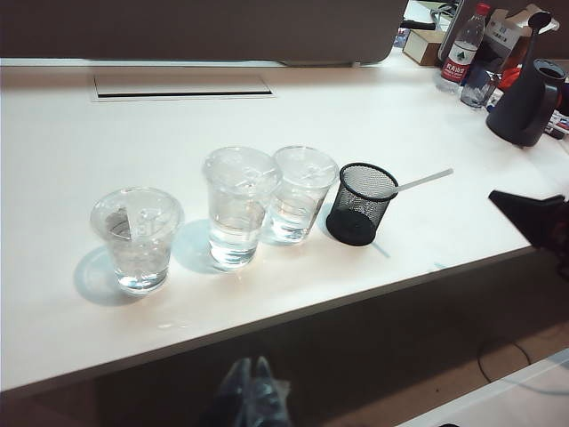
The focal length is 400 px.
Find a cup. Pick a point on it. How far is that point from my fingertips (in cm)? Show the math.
Where the fingertips would meet: at (252, 376), depth ≈ 9.5 cm
Cup: at (137, 221), depth ≈ 45.7 cm
Ahead = object depth − fingertip depth = 45.7 − 9.5 = 36.2 cm
Right of the fingertips ≈ -16.6 cm
Down from the fingertips ≈ -2.9 cm
Distance = √(ahead² + right² + down²) = √(36.2² + (-16.6)² + (-2.9)²) = 39.9 cm
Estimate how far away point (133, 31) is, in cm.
86.9
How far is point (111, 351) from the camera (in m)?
0.442
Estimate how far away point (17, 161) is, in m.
0.629
